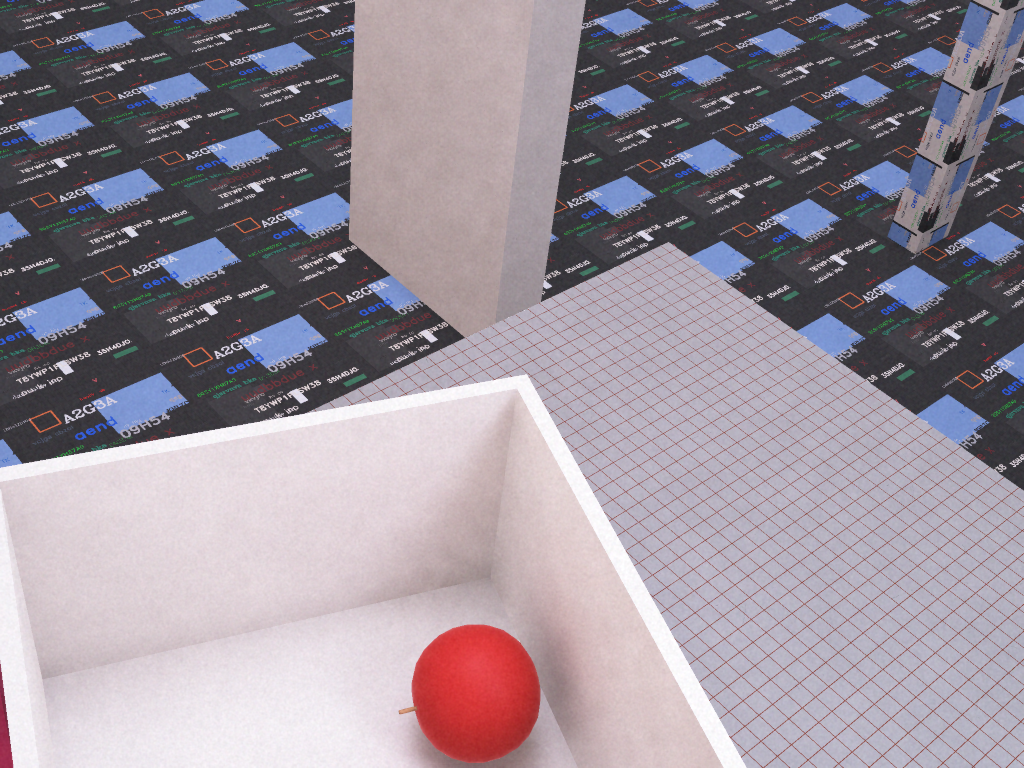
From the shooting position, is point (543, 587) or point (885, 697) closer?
point (543, 587)

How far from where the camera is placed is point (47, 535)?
713mm

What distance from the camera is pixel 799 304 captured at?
2628 millimetres

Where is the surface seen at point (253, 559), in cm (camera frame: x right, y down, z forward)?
(-15.1, 10.2, 78.5)

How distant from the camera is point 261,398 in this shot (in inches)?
89.64

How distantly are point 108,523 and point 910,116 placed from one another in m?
2.858

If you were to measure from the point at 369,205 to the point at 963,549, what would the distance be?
173.6 cm

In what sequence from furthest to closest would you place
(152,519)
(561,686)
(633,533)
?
1. (633,533)
2. (561,686)
3. (152,519)

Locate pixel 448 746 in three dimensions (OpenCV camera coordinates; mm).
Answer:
(-35, 199, 740)

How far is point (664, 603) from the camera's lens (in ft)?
2.902

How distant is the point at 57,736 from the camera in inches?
29.97

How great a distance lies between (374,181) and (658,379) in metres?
1.514

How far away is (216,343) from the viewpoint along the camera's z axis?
2.369m

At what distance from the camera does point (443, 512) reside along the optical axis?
819 millimetres

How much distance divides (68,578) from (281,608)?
13.6 centimetres

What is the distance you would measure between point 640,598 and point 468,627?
0.136 meters

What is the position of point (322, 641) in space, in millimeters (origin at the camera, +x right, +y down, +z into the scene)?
(-117, 158, 828)

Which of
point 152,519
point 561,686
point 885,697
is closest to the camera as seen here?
point 152,519

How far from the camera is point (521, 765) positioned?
77.8 centimetres

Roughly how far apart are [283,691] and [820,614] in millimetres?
353

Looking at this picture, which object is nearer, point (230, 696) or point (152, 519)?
point (152, 519)

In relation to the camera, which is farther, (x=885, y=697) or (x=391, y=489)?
(x=885, y=697)

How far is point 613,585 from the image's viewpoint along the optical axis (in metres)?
0.682
